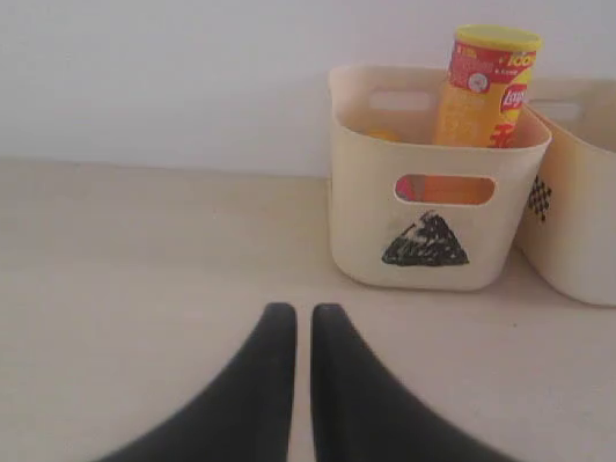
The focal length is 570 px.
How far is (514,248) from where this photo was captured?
0.59 metres

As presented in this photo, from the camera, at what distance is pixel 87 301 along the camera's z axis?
1.567ft

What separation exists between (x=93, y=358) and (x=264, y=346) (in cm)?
36.7

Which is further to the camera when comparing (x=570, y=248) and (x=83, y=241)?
(x=83, y=241)

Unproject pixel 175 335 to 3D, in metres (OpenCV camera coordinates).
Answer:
(-0.103, 0.081, 0.447)

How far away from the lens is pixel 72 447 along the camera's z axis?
355mm

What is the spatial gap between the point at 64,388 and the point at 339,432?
0.38 metres

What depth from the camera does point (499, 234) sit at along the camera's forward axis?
46.8cm

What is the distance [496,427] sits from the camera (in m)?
0.38

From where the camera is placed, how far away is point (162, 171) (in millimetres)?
704

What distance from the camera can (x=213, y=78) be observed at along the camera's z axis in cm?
63.4

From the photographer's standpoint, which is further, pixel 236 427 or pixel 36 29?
pixel 36 29

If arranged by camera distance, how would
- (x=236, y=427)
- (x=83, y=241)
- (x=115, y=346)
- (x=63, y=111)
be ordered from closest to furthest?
(x=236, y=427) → (x=115, y=346) → (x=83, y=241) → (x=63, y=111)

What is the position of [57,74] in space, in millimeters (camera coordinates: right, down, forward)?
(-278, -174, 634)

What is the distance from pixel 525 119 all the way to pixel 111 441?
1.351 ft

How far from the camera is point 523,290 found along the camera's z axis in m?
0.52

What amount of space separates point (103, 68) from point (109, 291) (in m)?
0.28

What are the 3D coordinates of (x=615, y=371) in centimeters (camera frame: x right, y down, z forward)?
(23.1, 10.5, 43.6)

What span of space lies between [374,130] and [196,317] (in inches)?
12.45

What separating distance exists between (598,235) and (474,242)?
0.316 feet

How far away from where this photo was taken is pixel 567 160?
459 millimetres

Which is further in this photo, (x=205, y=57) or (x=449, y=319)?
(x=205, y=57)

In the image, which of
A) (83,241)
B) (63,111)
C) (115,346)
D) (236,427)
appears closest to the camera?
(236,427)
